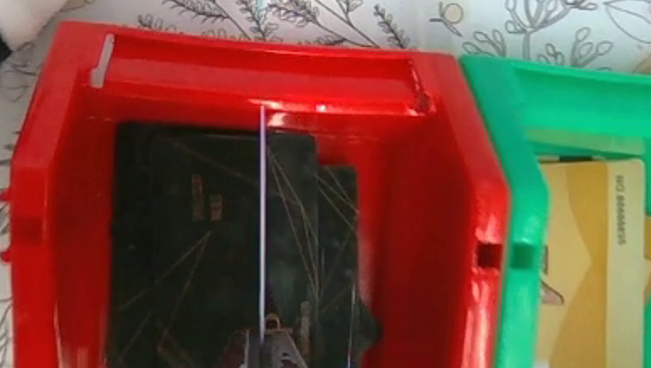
pixel of the thin card ... <263, 215>
the dark cards at <194, 242> camera distance (centimeters) ... 23
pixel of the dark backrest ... not in the image
can see the red bin ... yep
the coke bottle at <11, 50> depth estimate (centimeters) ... no coke bottle visible
measured distance the spot at pixel <51, 9> to the spot at pixel <544, 189> (centimeters) ... 15
